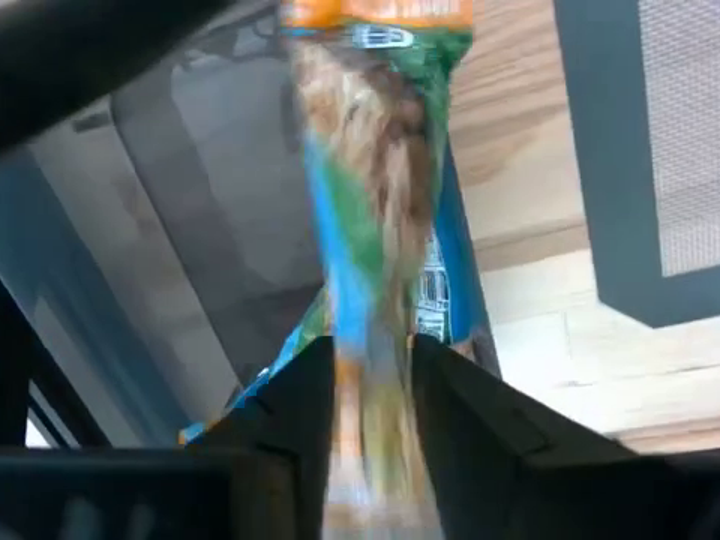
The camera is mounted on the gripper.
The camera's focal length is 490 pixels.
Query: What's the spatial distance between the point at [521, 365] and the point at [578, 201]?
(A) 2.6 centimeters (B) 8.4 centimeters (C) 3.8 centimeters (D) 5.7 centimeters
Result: B
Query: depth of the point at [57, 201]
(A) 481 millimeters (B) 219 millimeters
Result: B
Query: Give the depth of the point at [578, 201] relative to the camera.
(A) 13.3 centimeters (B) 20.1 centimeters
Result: B
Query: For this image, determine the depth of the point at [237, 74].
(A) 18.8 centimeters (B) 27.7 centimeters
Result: A
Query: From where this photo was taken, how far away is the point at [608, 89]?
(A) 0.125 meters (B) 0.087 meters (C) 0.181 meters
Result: C
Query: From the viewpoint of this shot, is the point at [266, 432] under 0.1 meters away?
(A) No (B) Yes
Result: B
